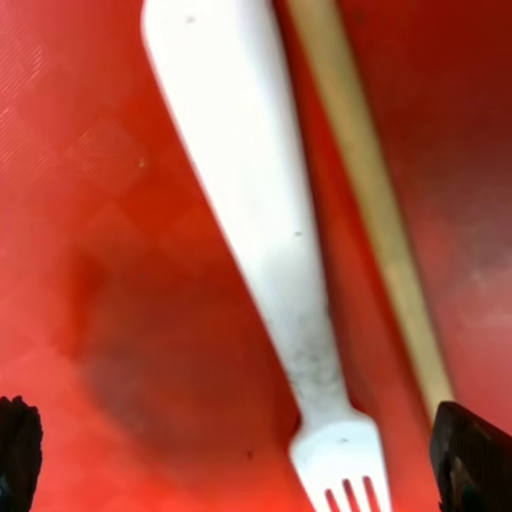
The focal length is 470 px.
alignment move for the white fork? 3 mm left and 71 mm up should do it.
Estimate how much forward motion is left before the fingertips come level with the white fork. 15 mm along the approach axis.
